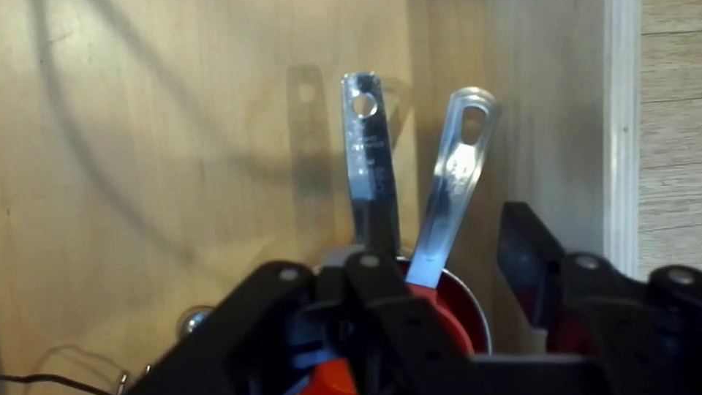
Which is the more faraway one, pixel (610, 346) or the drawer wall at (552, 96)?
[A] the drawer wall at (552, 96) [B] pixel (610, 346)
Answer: A
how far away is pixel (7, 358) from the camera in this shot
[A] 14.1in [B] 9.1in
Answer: B
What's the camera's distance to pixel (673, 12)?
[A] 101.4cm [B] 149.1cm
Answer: A
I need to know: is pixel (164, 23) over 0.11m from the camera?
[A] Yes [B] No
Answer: A
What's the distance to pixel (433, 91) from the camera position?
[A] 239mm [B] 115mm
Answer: A
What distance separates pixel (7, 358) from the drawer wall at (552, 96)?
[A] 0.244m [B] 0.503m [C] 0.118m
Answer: A
